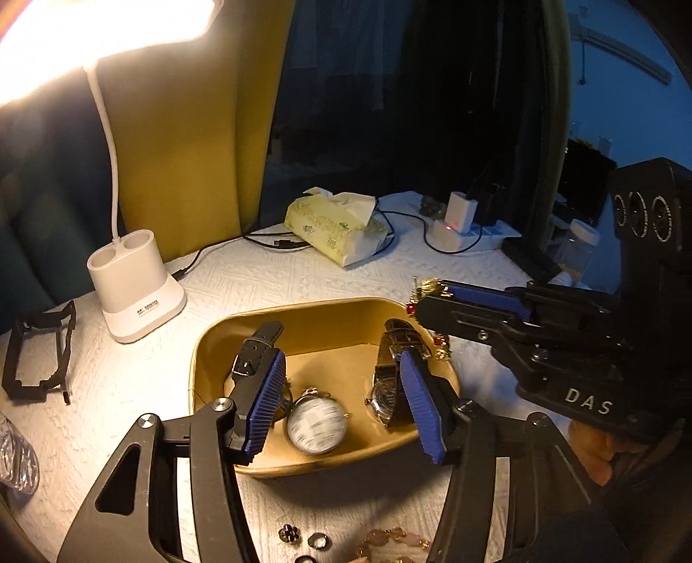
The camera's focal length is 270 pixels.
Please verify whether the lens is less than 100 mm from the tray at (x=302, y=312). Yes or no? no
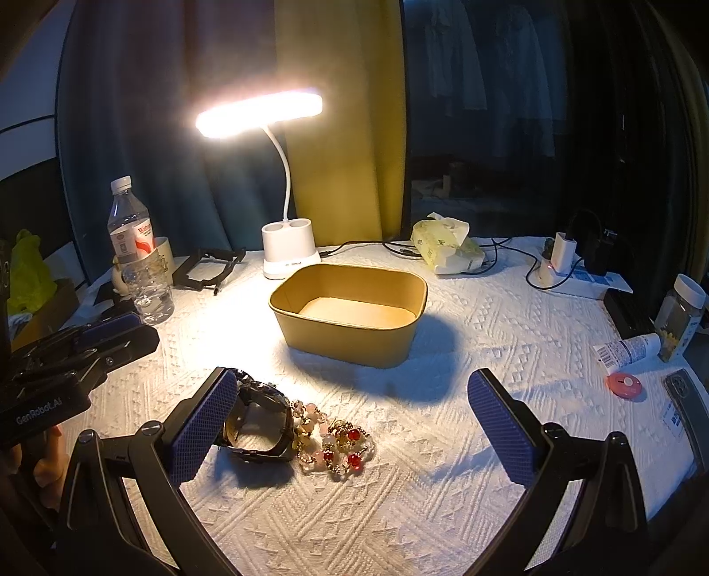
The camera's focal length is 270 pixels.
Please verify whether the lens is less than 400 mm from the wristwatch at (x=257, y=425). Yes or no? yes
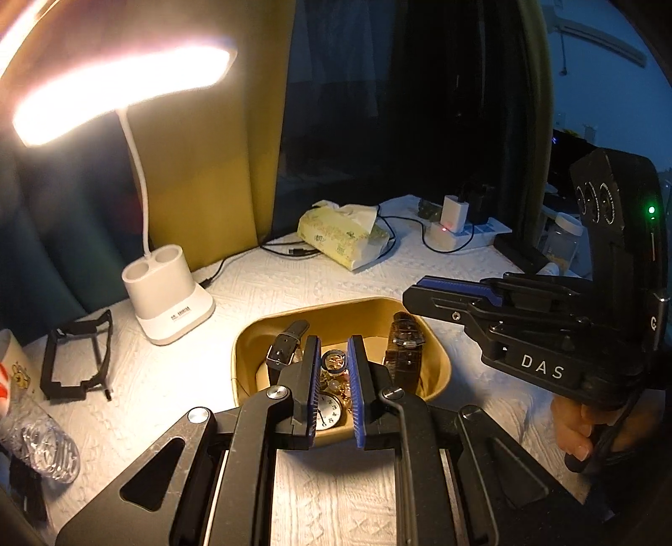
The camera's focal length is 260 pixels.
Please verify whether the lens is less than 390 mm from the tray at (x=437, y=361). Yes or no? yes
